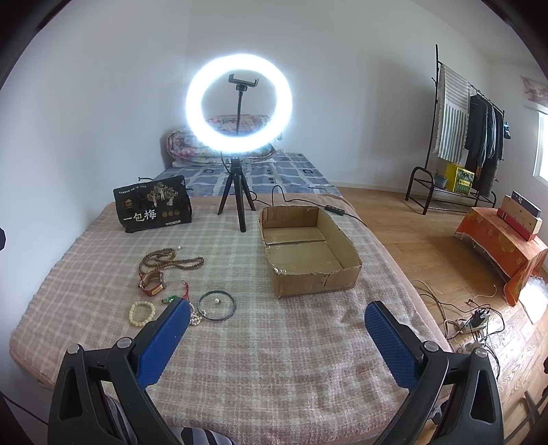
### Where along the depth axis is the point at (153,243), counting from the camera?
approx. 500 mm

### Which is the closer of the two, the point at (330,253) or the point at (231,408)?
the point at (231,408)

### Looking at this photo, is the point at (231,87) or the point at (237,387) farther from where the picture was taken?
the point at (231,87)

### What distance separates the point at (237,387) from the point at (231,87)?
approx. 1853 mm

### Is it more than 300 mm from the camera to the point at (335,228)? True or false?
true

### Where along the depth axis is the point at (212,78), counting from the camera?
approx. 373 mm

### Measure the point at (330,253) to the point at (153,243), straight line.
approx. 458 mm

